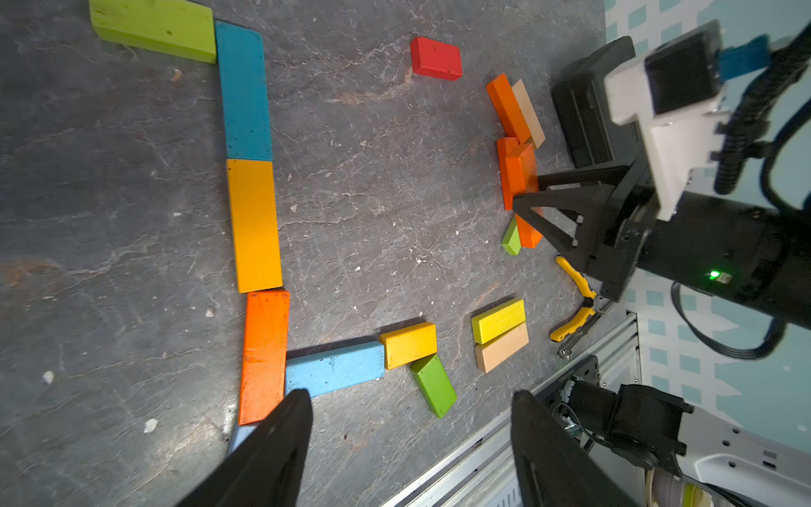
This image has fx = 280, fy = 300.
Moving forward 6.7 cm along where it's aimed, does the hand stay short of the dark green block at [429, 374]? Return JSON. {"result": true}
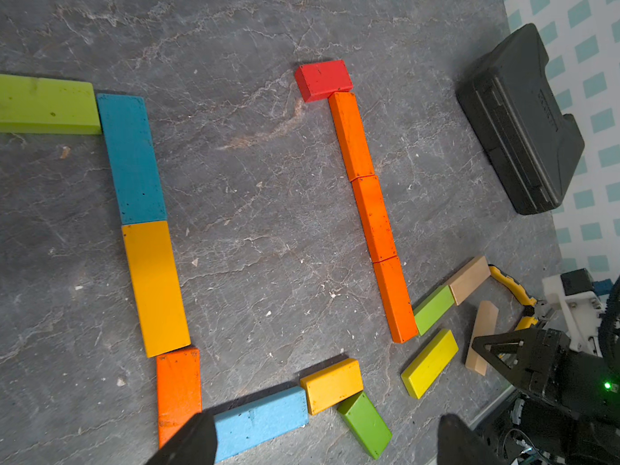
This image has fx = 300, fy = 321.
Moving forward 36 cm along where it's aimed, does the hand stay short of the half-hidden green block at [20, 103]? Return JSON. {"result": false}
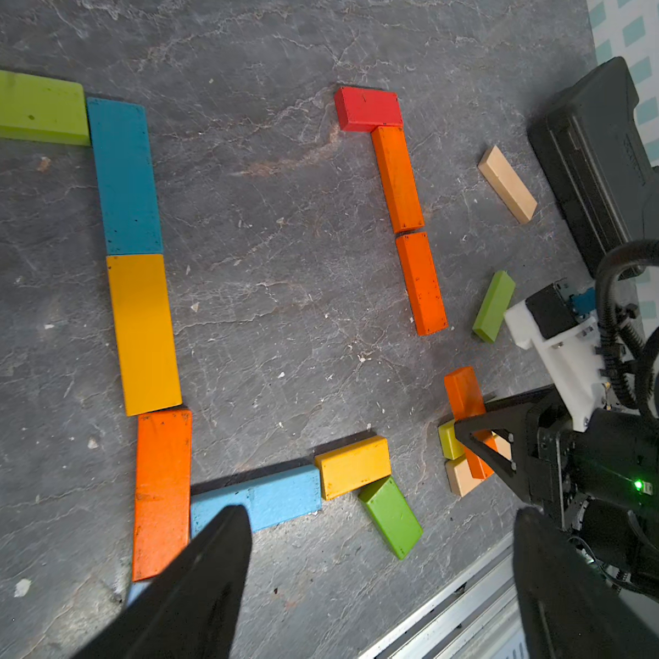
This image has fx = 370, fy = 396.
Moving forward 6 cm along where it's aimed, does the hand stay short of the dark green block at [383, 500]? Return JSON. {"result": true}
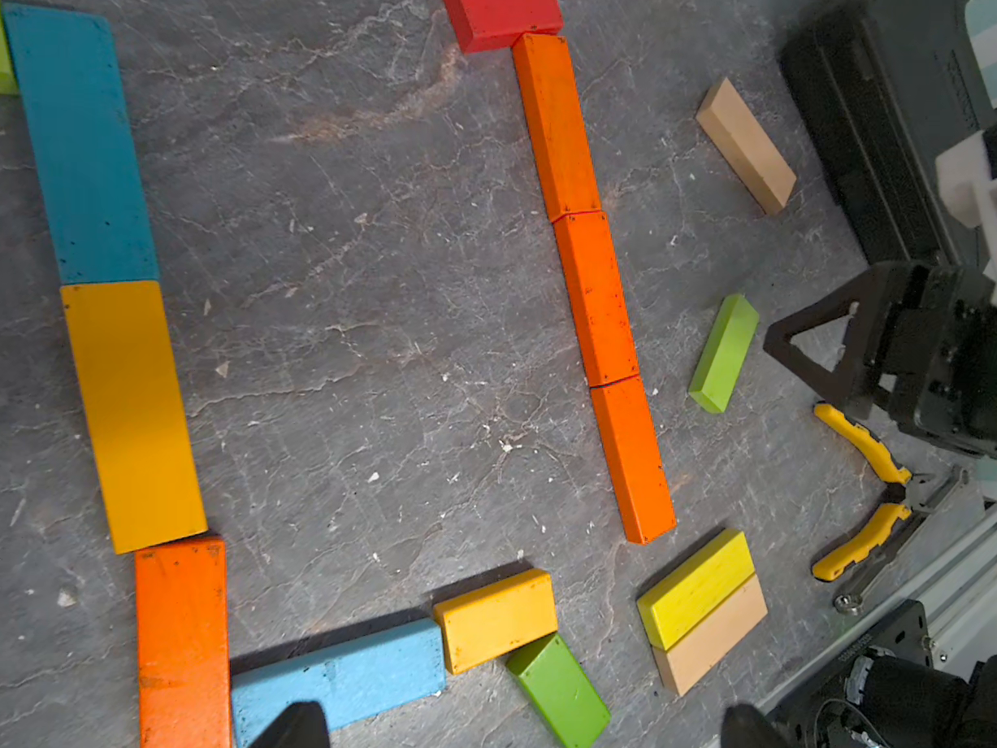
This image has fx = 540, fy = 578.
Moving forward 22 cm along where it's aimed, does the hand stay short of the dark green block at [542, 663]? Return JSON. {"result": false}
